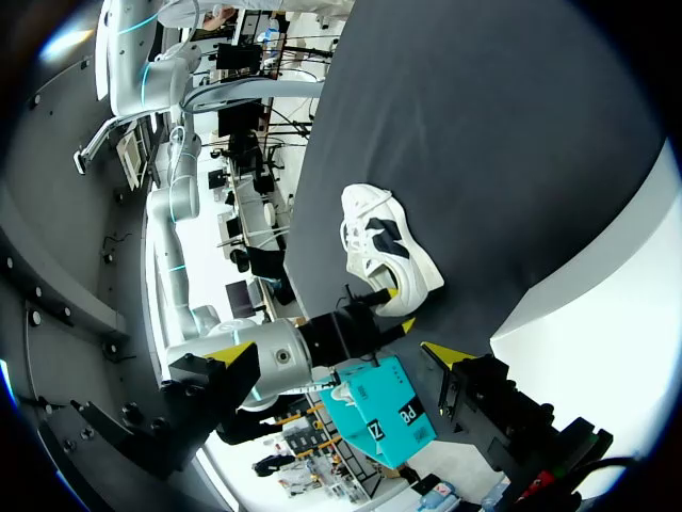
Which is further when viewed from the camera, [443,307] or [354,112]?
[354,112]

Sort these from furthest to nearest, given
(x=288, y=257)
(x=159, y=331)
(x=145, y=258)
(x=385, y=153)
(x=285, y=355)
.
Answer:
1. (x=145, y=258)
2. (x=159, y=331)
3. (x=288, y=257)
4. (x=385, y=153)
5. (x=285, y=355)

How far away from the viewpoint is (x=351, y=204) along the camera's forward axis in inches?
17.01

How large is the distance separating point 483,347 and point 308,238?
0.71 metres

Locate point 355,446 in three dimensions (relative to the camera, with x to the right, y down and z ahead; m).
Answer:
(0.058, 0.654, 0.598)

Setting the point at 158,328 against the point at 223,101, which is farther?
the point at 158,328

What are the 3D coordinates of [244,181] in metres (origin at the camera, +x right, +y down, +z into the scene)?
(-1.911, -1.615, 4.076)

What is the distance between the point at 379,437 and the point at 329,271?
0.54 meters

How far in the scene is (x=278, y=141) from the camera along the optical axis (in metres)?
3.21

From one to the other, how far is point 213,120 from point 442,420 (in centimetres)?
580.5

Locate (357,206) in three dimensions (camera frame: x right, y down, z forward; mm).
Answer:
(35, -103, 412)

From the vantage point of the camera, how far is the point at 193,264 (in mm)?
3280

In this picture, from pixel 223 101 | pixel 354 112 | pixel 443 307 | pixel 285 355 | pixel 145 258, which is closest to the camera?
pixel 285 355

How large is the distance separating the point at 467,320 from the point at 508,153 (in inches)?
10.67

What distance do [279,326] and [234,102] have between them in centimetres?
98.0

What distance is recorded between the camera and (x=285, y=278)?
2.86m

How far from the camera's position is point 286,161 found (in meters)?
3.08

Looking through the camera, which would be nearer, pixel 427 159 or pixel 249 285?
pixel 427 159

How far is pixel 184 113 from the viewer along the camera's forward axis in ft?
1.96

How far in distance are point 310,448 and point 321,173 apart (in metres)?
3.03

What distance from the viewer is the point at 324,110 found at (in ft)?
1.74

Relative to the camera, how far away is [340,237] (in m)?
0.64

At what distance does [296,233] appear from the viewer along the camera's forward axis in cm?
96.4
